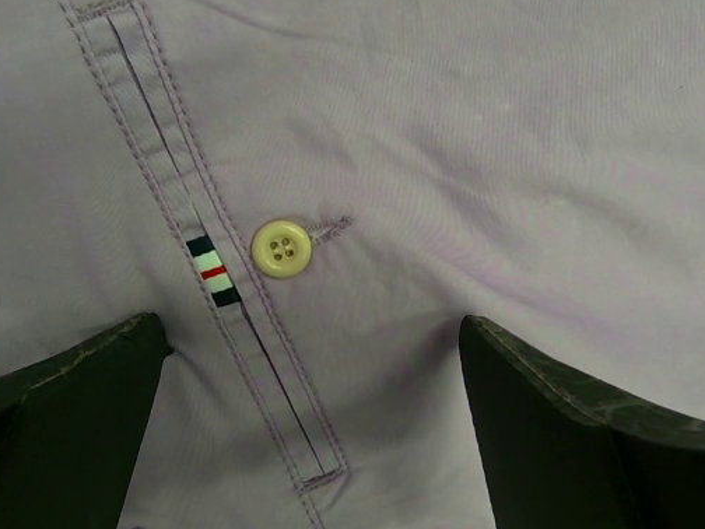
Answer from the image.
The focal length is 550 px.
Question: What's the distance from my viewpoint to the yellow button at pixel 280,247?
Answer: roughly 145 millimetres

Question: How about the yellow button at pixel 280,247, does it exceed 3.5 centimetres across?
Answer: no

